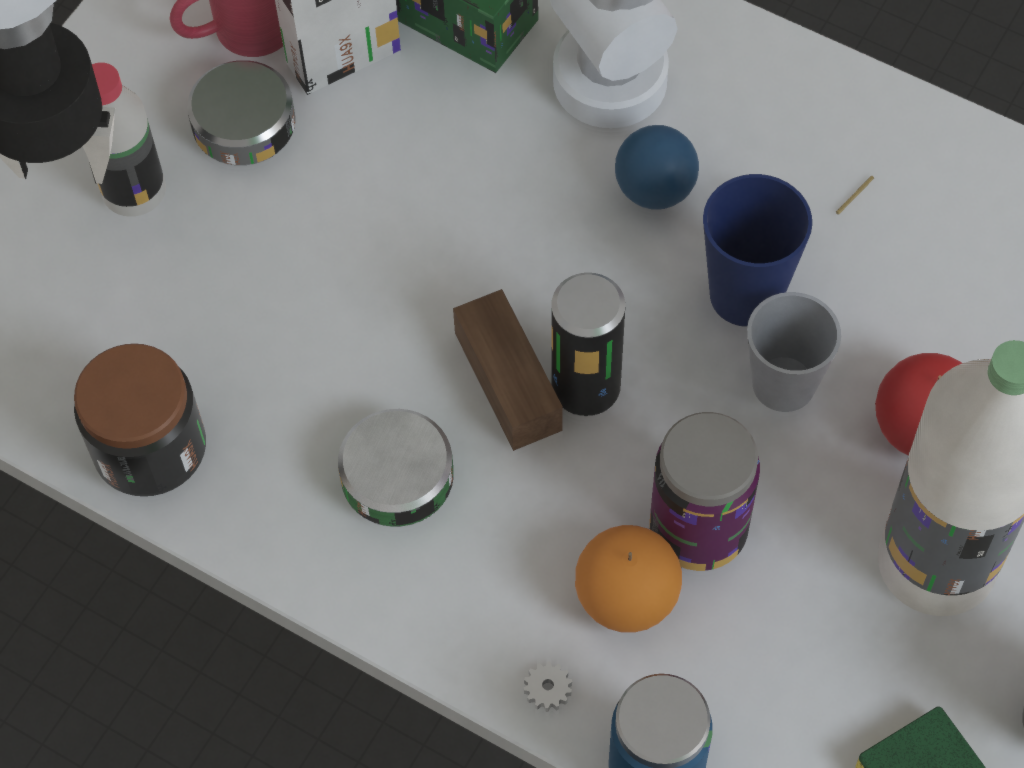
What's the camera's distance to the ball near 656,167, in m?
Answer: about 1.71 m
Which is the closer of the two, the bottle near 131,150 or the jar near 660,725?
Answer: the jar
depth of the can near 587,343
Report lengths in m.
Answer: about 1.57 m
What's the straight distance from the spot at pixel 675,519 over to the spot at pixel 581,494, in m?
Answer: about 0.12 m
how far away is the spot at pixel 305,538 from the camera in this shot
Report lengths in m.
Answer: about 1.64 m
